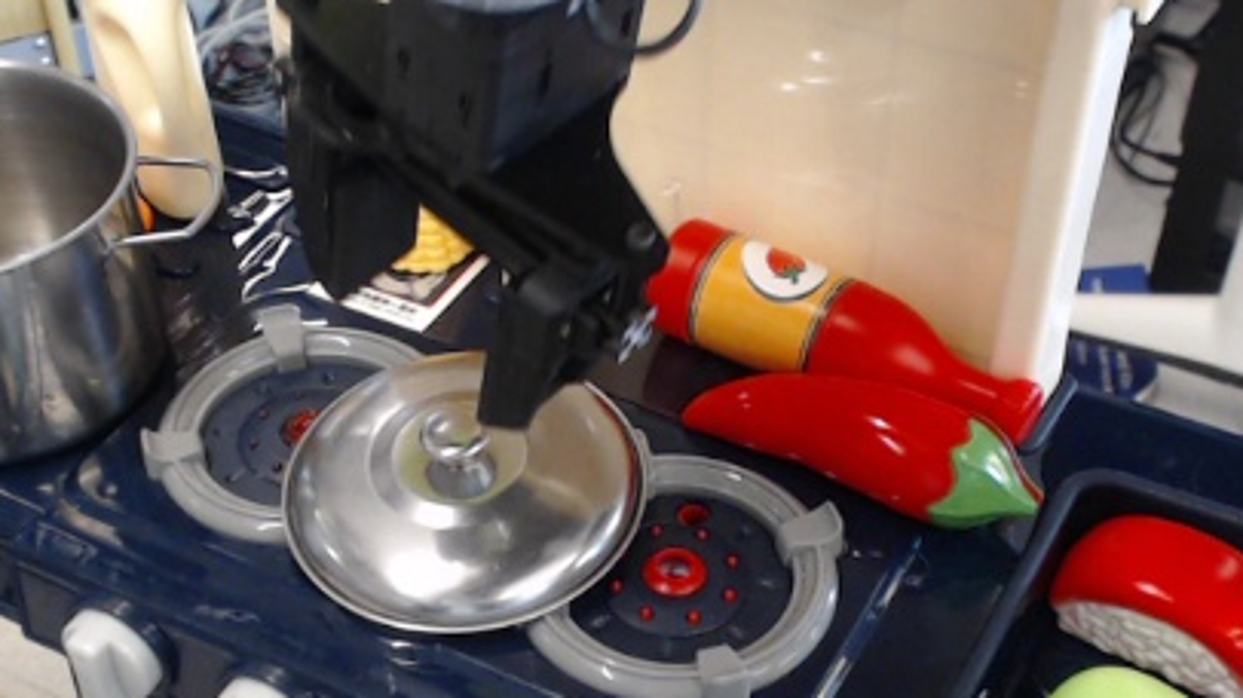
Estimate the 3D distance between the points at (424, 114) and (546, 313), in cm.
4.5
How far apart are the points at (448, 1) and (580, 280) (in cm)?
6.5
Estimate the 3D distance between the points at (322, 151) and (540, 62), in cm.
6.1
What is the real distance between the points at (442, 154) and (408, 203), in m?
0.065
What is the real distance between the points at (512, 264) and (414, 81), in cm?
4.4
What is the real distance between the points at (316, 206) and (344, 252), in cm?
1.8
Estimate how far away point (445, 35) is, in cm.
34.3
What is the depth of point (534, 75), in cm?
35.2
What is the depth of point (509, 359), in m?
0.388
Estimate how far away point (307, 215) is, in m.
0.409
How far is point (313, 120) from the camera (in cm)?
38.6
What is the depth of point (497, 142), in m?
0.358
